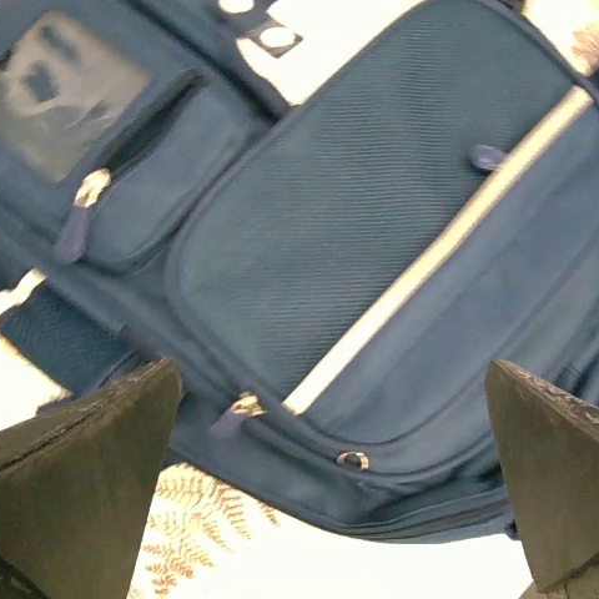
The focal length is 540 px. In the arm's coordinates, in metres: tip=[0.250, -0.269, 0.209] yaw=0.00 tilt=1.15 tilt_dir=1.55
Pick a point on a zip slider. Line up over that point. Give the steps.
Zip slider: pixel (71, 242)
Going straight down, the gripper lands at: (319, 405)
Error right in the picture ≈ -0.124 m
Error up in the picture ≈ 0.078 m
Picture right, in the arm's axes = (cos(yaw), sin(yaw)) = (cos(0.00), sin(0.00)) = (1.000, 0.000)
Picture up, in the arm's axes = (-sin(yaw), cos(yaw)) = (0.000, 1.000)
Move = error right · picture right + error up · picture up = -0.124 · (1.000, 0.000) + 0.078 · (0.000, 1.000) = (-0.124, 0.078) m
Target = tip + move = (0.250, -0.269) + (-0.124, 0.078) = (0.126, -0.191) m
Distance to move = √((-0.124)² + 0.078²) = 0.146 m
Lined up before moving (within 0.02 m)? 0.146 ≥ 0.02, so no
